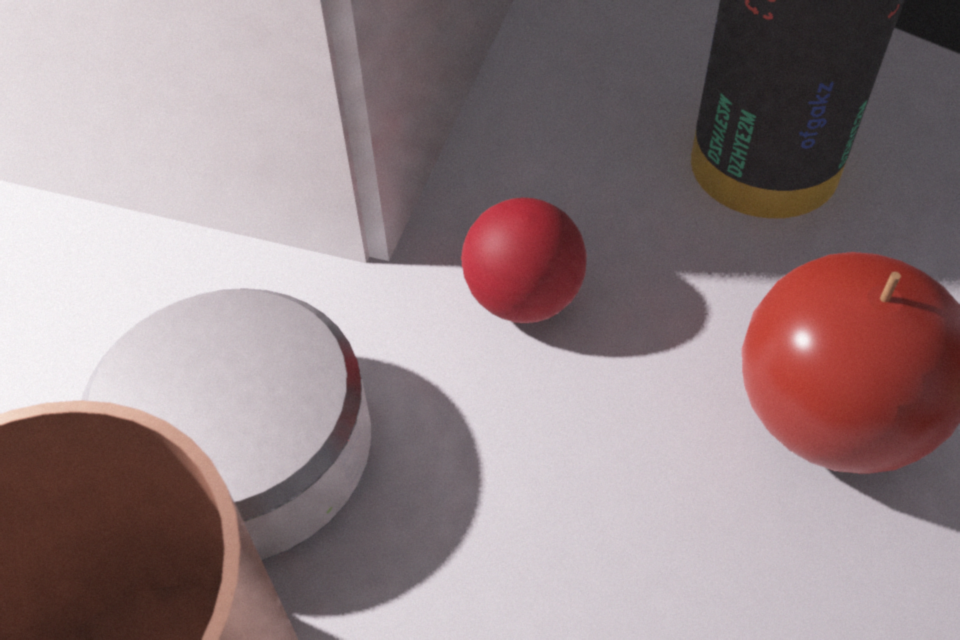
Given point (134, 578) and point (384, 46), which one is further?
point (384, 46)

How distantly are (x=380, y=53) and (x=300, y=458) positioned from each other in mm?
129

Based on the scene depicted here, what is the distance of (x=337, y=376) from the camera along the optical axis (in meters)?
0.307

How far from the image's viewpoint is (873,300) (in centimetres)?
28.6

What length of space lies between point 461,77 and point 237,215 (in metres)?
0.110

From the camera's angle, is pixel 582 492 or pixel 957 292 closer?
pixel 582 492

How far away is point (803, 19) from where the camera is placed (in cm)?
31.9

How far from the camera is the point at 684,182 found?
0.402 meters

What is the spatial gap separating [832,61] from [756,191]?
0.062 meters

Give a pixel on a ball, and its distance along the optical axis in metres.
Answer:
[524,260], 0.330 metres

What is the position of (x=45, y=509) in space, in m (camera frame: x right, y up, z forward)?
(-0.107, -0.047, 0.252)

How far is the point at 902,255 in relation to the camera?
0.376 m

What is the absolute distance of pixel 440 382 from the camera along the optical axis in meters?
0.347

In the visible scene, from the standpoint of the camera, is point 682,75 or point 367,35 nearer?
point 367,35

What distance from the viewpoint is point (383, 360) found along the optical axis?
35.3 cm

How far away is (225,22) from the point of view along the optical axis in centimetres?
30.7

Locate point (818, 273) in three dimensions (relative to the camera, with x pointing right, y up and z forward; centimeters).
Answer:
(9.9, 1.4, 29.9)
